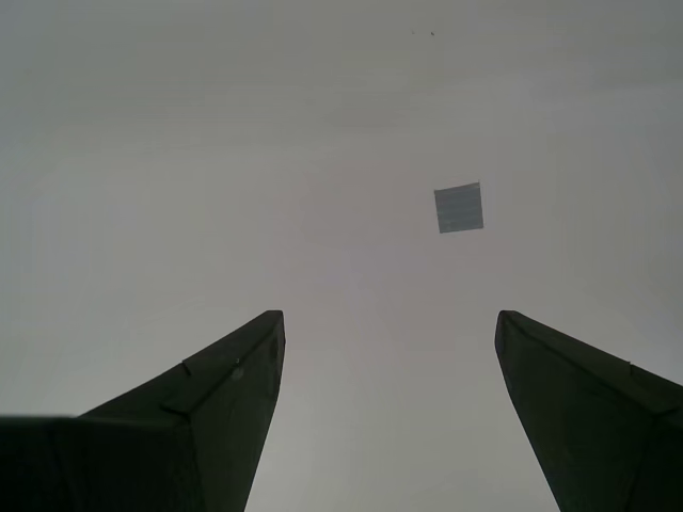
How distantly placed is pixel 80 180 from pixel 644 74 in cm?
30.8

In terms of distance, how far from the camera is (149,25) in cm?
22.8

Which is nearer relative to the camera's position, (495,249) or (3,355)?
(495,249)

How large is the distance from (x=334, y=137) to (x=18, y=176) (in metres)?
0.20

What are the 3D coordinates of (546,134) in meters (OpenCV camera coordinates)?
(0.099, -0.063, 0.208)

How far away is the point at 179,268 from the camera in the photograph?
0.806ft

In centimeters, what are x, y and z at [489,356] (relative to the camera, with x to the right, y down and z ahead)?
(7.6, 5.3, 22.9)

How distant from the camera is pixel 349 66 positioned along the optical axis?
0.711 ft

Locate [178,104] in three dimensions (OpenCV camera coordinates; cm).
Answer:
(-9.6, -8.7, 23.2)

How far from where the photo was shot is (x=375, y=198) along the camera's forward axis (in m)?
0.23

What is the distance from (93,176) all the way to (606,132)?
0.924 feet

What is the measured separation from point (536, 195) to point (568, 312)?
64mm

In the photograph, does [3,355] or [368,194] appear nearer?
[368,194]

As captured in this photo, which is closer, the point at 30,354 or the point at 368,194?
the point at 368,194

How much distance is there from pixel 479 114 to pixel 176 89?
0.17 meters

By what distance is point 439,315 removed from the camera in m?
0.23

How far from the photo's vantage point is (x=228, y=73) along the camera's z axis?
0.741ft

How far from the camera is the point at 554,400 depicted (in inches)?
3.13

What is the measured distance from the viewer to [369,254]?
22.9 centimetres

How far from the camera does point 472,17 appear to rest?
20.5 centimetres

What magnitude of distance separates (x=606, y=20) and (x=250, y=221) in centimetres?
20.5
